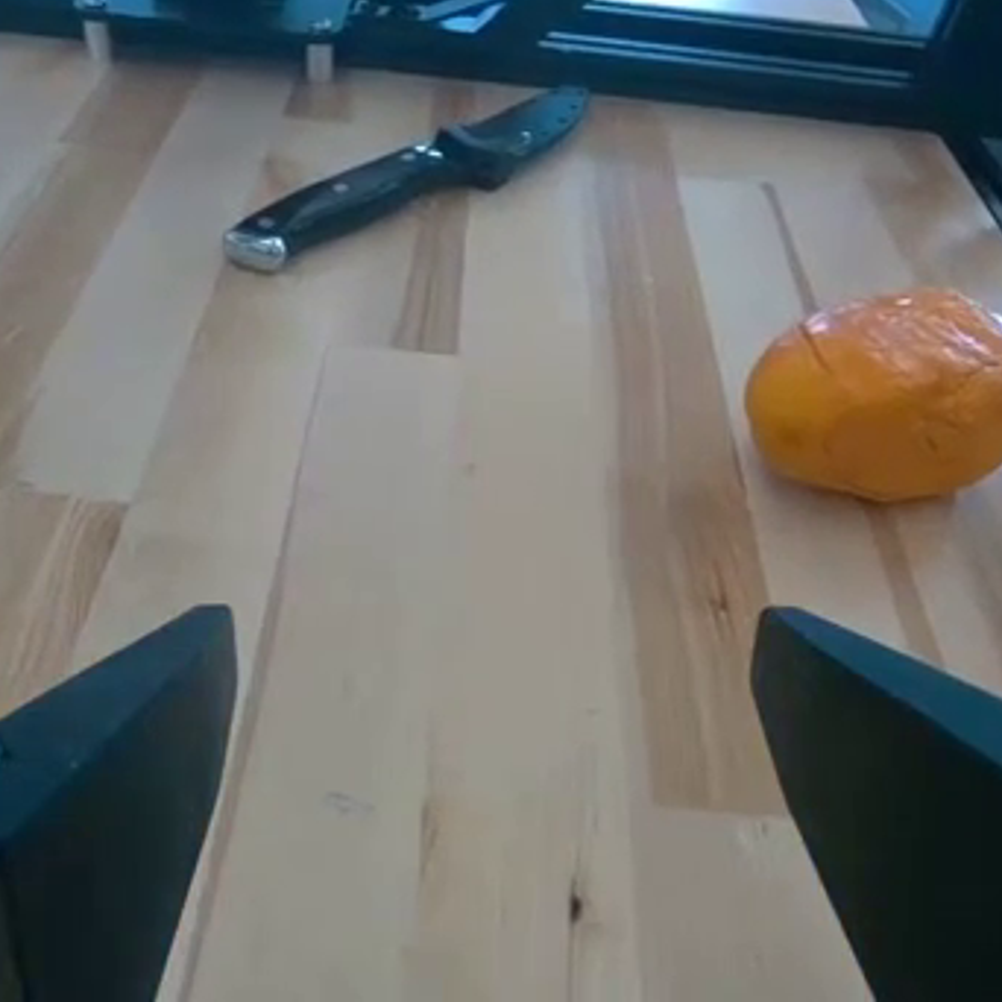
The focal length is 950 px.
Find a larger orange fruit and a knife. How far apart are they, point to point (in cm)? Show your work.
Larger orange fruit: pixel (897, 391), depth ≈ 25.2 cm
Knife: pixel (473, 153), depth ≈ 39.1 cm
Offset across the image ≈ 15.4 cm
Depth offset = 39.1 - 25.2 = 13.9 cm
Straight-line distance = √(offset across the image² + depth offset²) = √(15.4² + 13.9²) = 20.7 cm
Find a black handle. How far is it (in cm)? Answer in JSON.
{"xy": [364, 194], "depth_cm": 36.7}
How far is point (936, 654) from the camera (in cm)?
25.1
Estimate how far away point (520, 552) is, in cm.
26.5
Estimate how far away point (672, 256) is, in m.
0.37
